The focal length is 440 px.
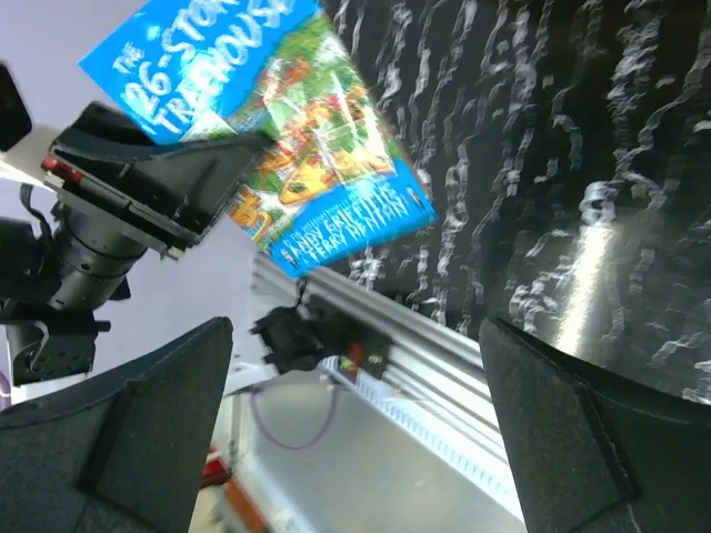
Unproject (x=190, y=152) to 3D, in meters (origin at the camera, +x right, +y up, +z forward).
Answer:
(-0.098, 0.069, 0.252)

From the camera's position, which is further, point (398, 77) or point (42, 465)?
point (398, 77)

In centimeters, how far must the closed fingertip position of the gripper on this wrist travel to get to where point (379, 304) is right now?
49.0

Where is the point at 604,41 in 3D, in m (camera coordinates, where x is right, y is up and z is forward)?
(0.221, 0.207, 0.387)

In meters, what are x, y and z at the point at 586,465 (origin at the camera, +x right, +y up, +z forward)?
(0.042, -0.036, 0.080)

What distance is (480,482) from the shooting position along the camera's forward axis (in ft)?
1.71

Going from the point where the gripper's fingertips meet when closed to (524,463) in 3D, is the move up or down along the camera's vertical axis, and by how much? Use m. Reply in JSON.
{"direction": "down", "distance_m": 0.029}

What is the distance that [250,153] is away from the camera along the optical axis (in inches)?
10.29

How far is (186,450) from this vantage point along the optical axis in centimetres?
11.1

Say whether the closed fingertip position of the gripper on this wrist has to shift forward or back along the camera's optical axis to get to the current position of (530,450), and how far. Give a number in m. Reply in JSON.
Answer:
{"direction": "back", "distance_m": 0.043}

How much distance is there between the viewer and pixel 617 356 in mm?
399

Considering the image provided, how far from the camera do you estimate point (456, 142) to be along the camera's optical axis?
1.687 ft

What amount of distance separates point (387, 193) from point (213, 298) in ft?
2.19

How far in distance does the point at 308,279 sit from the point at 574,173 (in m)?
0.47

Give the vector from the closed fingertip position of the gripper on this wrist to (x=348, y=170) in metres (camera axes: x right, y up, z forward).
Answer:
(-0.006, 0.085, 0.136)

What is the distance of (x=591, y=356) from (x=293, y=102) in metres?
0.36

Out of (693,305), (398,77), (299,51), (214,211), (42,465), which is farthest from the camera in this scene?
(398,77)

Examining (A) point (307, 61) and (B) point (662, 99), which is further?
(B) point (662, 99)

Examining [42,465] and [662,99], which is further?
[662,99]

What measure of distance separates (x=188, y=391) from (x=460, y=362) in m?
0.46

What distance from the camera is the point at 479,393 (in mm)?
516

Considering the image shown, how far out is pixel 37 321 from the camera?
31.5 cm

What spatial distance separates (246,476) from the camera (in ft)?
3.38

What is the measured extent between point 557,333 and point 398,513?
0.38m

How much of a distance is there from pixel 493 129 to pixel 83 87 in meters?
0.58

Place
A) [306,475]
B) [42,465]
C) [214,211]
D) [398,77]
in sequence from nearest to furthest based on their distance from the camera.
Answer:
[42,465] → [214,211] → [398,77] → [306,475]

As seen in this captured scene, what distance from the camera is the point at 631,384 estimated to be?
0.09m
